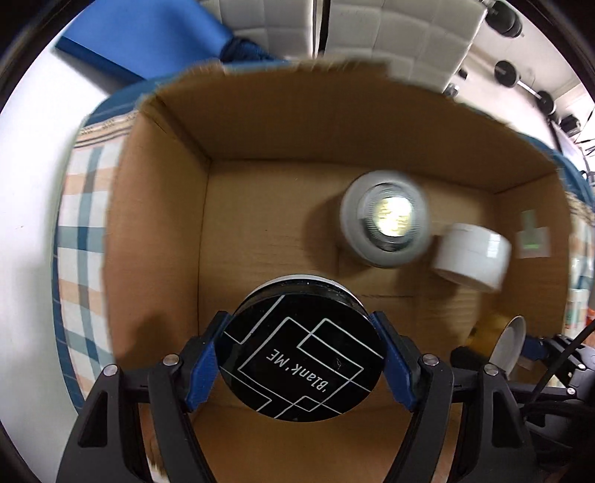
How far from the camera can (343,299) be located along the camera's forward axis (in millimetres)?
90

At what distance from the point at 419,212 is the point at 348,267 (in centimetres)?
7.7

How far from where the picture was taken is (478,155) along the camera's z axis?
13.7cm

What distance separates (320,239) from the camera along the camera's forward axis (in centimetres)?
19.5

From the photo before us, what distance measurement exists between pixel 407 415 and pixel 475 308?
5.42 inches

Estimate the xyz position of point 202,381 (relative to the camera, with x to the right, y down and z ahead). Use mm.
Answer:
(-36, 49, 70)

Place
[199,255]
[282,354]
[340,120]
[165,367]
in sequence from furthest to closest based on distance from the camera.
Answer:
1. [199,255]
2. [340,120]
3. [282,354]
4. [165,367]

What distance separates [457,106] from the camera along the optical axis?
9.5 cm

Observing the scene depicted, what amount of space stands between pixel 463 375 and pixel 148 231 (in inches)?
7.01

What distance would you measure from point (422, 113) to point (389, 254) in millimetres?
101

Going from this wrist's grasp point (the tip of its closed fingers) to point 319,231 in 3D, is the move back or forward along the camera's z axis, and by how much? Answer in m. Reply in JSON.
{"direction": "forward", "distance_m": 0.064}

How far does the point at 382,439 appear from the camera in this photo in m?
0.141

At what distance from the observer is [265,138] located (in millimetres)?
160

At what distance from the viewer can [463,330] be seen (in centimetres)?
19.1

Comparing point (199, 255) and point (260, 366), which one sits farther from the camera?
point (199, 255)

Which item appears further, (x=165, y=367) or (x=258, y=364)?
(x=258, y=364)

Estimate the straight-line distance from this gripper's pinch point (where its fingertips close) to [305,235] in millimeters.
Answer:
81

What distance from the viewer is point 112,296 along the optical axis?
88 mm

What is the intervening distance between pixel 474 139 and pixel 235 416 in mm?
318

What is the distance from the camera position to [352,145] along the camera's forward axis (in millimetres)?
163

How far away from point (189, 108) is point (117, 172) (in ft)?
0.212

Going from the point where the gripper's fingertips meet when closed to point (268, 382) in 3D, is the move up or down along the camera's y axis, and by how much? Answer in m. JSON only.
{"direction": "down", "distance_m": 0.023}

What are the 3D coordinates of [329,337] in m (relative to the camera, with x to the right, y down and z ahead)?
(0.012, 0.034, 0.086)

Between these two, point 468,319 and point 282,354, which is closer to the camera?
point 282,354

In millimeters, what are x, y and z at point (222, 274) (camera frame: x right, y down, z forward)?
(-68, 20, 196)

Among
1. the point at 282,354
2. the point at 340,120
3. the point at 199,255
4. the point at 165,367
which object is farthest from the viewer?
the point at 199,255

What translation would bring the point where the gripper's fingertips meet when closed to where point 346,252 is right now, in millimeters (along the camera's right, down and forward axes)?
(42, -34, 64)
